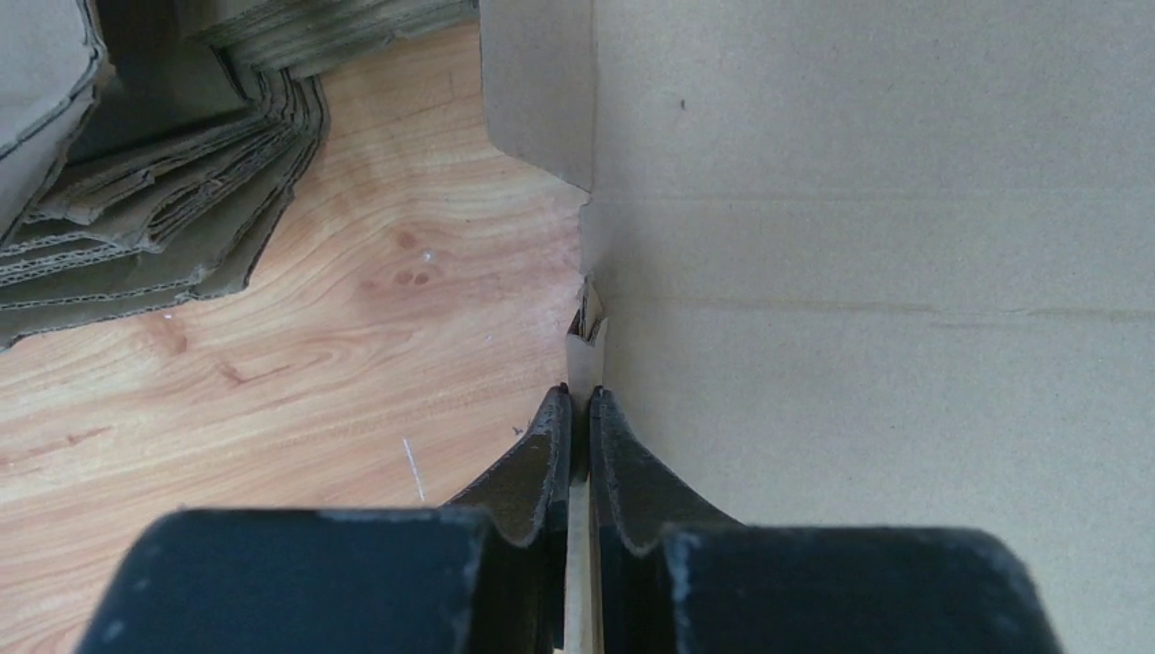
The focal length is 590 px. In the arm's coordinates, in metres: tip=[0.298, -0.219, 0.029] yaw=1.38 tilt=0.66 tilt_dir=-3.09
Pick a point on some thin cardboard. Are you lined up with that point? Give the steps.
Thin cardboard: at (864, 166)
Spot straight below the gripper: (593, 380)
Offset right in the image ≈ 0.064 m
Offset up in the image ≈ 0.059 m
Image right, in the arm's axes = (cos(yaw), sin(yaw)) = (cos(1.38), sin(1.38)) = (0.190, 0.982)
Image up, in the arm's axes = (-sin(yaw), cos(yaw)) = (-0.982, 0.190)
Move = offset right × image right + offset up × image up = 0.064 × (0.190, 0.982) + 0.059 × (-0.982, 0.190) = (-0.046, 0.074) m
New position = tip + move = (0.298, -0.219) + (-0.046, 0.074) = (0.252, -0.145) m
Distance to move = √((-0.046)² + 0.074²) = 0.087 m
Lined up (within 0.02 m)? 0.087 ≥ 0.02, so no
